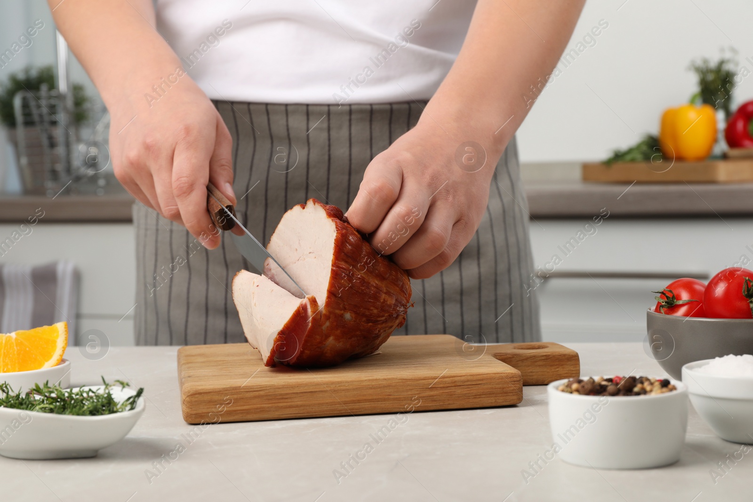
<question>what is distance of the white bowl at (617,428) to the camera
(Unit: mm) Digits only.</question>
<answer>790</answer>
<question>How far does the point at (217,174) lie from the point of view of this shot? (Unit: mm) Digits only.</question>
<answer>1072</answer>
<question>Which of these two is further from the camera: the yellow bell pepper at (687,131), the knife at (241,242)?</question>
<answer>yellow bell pepper</answer>
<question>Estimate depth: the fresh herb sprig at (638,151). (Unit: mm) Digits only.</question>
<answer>1904</answer>
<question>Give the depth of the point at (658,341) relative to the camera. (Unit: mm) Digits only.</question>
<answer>943</answer>
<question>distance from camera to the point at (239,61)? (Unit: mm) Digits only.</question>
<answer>1209</answer>
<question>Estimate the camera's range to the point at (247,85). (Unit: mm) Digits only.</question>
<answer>1208</answer>
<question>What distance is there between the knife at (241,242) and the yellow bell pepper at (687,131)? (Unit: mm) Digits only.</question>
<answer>1046</answer>
